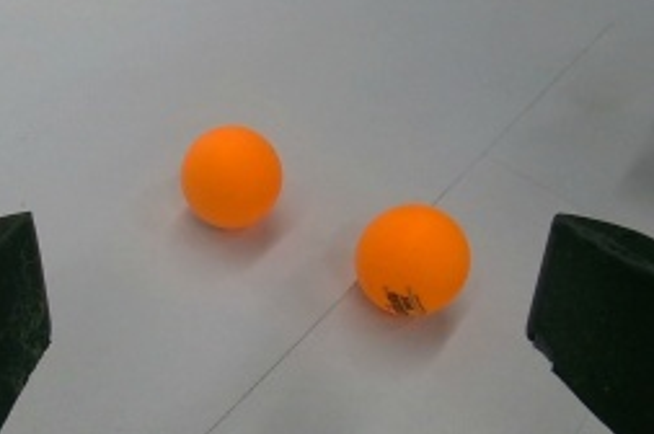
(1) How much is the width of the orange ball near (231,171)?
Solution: Approx. 0.037 m.
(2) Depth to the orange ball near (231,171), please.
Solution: Approx. 0.205 m.
